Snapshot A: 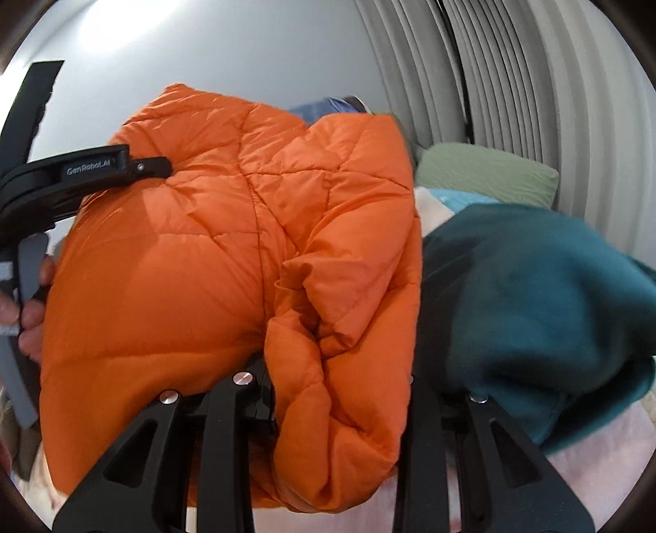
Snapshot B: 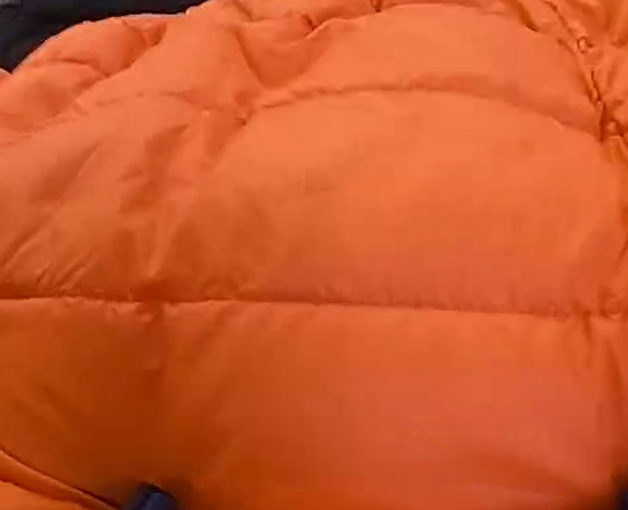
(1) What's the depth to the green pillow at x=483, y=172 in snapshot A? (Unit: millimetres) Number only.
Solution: 616
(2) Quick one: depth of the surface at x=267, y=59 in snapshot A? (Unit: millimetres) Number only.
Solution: 874
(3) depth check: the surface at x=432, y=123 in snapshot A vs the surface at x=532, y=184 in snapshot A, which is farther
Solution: surface at x=432, y=123 in snapshot A
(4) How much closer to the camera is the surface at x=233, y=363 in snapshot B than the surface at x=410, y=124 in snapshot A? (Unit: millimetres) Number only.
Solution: 942
